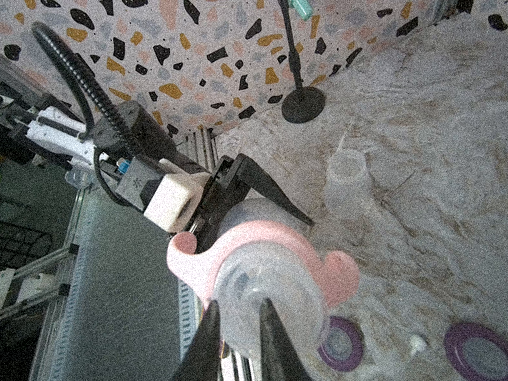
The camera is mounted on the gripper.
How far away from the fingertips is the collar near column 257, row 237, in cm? About 3.3 centimeters
